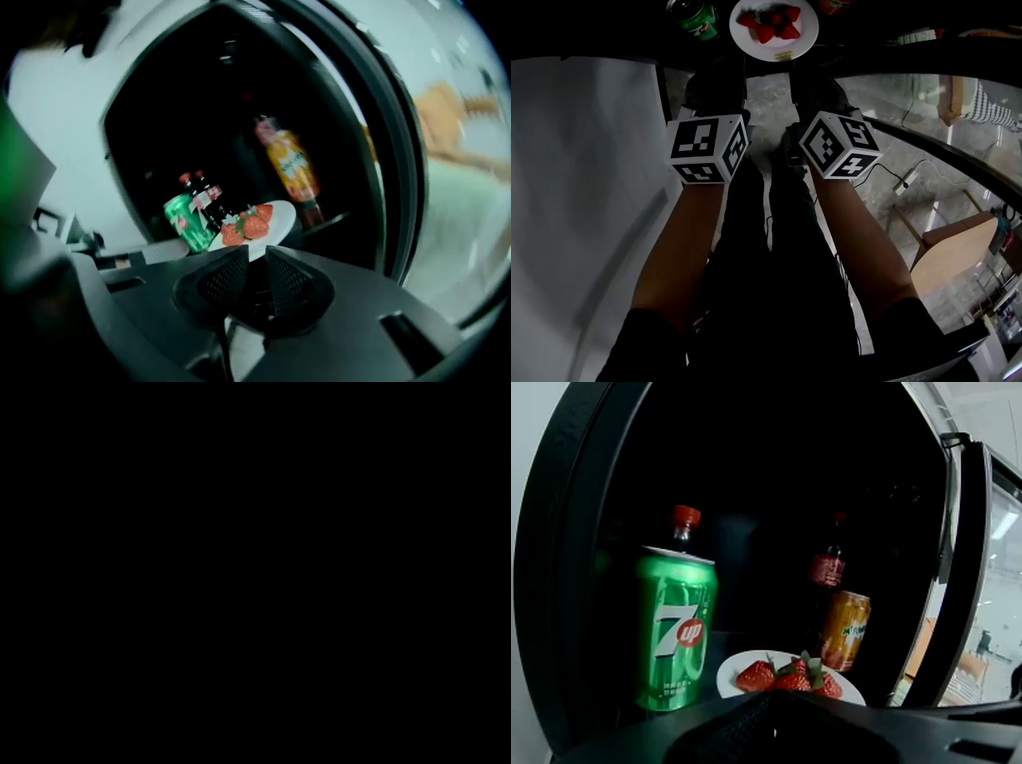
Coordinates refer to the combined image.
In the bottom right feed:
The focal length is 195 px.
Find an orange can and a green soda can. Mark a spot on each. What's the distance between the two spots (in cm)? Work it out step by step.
Orange can: at (845, 630), depth ≈ 24.4 cm
Green soda can: at (676, 632), depth ≈ 10.8 cm
Offset across the image ≈ 15.7 cm
Depth offset = 24.4 - 10.8 = 13.6 cm
Straight-line distance = √(offset across the image² + depth offset²) = √(15.7² + 13.6²) = 20.8 cm
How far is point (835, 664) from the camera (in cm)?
25.1
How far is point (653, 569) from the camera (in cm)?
9.8
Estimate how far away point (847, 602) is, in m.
0.243
